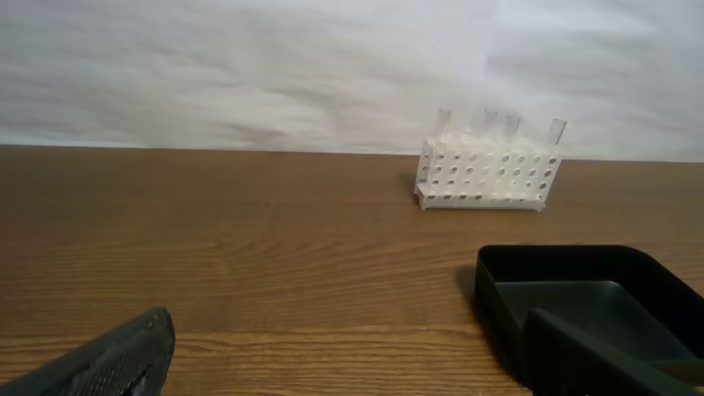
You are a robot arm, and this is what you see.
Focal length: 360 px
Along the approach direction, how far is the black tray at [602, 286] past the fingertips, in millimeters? 237 millimeters
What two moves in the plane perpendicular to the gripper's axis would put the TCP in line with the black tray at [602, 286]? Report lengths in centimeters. 25.6 centimeters right / 17.4 centimeters down
